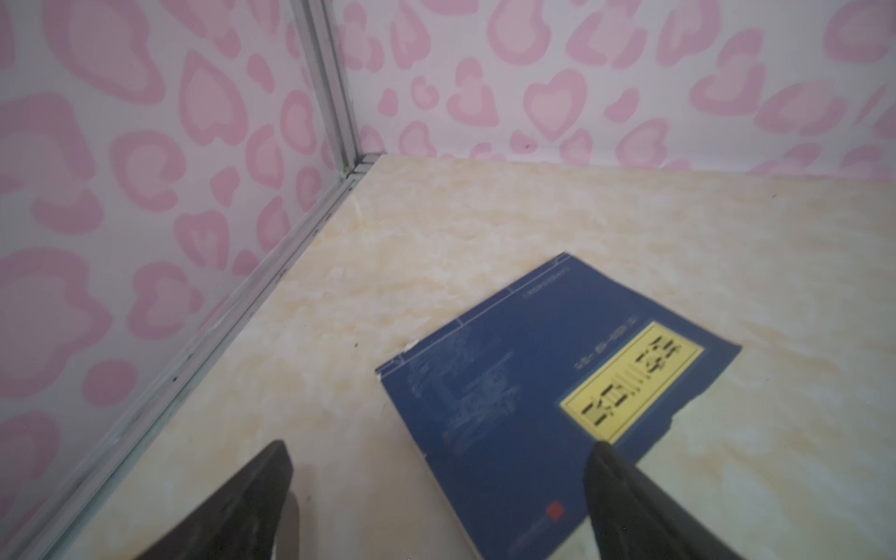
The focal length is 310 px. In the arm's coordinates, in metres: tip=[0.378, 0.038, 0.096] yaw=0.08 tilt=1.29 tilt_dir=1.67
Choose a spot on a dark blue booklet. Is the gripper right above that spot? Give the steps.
Dark blue booklet: pixel (567, 364)
Spot straight below the gripper: (444, 531)
Offset right in the image ≈ 0.079 m
Offset up in the image ≈ 0.075 m
Image right, in the arm's axes = (cos(yaw), sin(yaw)) = (cos(0.08), sin(0.08)) = (0.997, 0.080)
Image up, in the arm's axes = (-sin(yaw), cos(yaw)) = (-0.080, 0.997)
Move = offset right * image right + offset up * image up = 0.079 * (0.997, 0.080) + 0.075 * (-0.080, 0.997) = (0.073, 0.081) m
Target = tip + move = (0.378, 0.038) + (0.073, 0.081) = (0.451, 0.119) m
Length of the move = sqrt(0.073^2 + 0.081^2) = 0.109 m
Lined up (within 0.02 m)? 0.109 >= 0.02, so no
